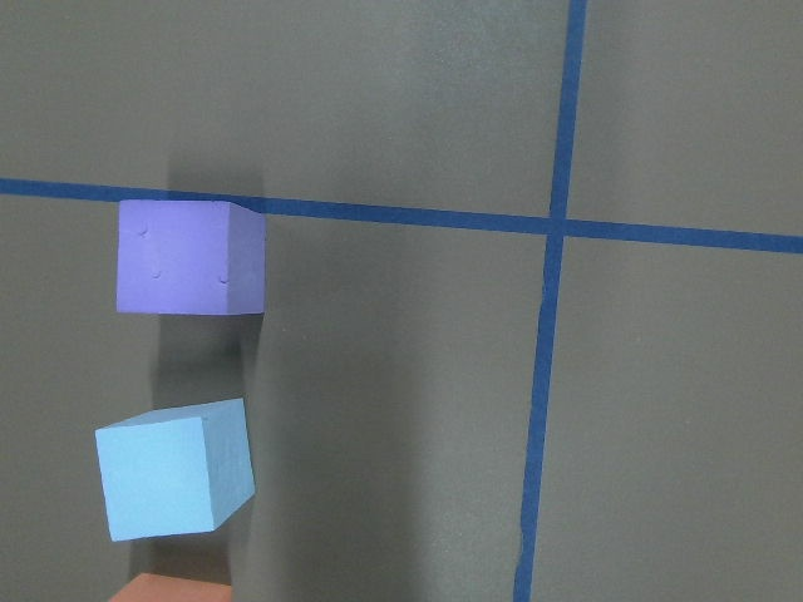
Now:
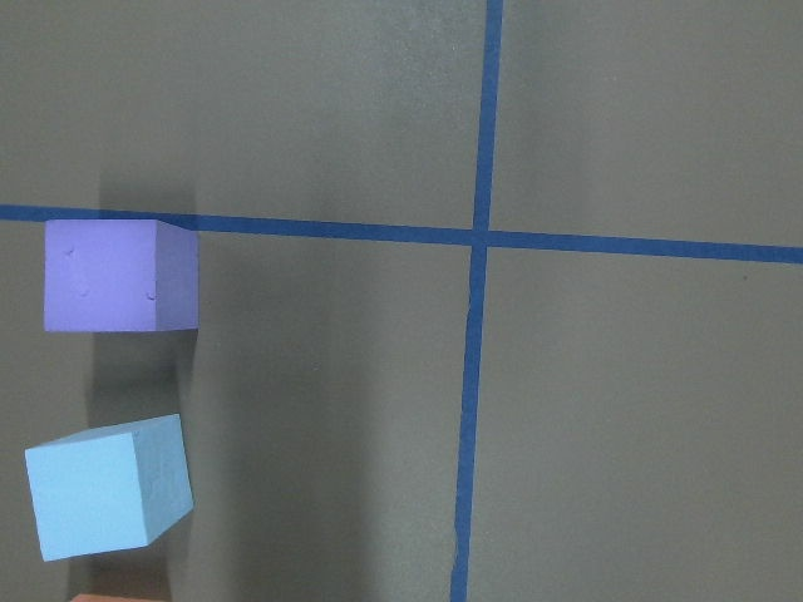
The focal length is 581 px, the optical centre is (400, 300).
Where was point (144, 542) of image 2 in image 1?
[211, 527]
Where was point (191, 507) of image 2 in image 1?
[252, 493]
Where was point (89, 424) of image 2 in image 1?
[154, 405]
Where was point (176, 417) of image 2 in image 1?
[240, 401]
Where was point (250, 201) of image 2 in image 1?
[319, 184]
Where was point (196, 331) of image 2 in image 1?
[262, 316]
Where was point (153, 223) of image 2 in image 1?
[227, 205]
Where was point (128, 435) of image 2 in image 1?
[198, 419]
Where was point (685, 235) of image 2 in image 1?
[778, 228]
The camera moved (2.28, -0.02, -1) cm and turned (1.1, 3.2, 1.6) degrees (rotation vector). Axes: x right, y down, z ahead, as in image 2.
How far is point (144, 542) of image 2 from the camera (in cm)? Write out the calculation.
Match in image 1: (211, 527)
Lens distortion: small
Corrected for the turn = (211, 527) rotated by (-1.1, -3.2, -1.6) degrees = (180, 550)
Disparity in x = 180 − 144 = 36 px
Pixels from centre = 180 − 400 = -220 px
Depth = (focal length × move right − pixels from centre × move ahead) ÷ disparity = (581 × 2.28 − (-220) × (-1)) ÷ 36 = (1324.68 − 220) ÷ 36 = 1104.68 ÷ 36 = 30.7 cm
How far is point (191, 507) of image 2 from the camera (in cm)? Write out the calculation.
Match in image 1: (252, 493)
Lens distortion: small
Corrected for the turn = (252, 493) rotated by (-1.1, -3.2, -1.6) degrees = (222, 513)
Disparity in x = 222 − 191 = 31 px
Pixels from centre = 222 − 400 = -178 px
Depth = (focal length × move right − pixels from centre × move ahead) ÷ disparity = (581 × 2.28 − (-178) × (-1)) ÷ 31 = (1324.68 − 178) ÷ 31 = 1146.68 ÷ 31 = 37.0 cm
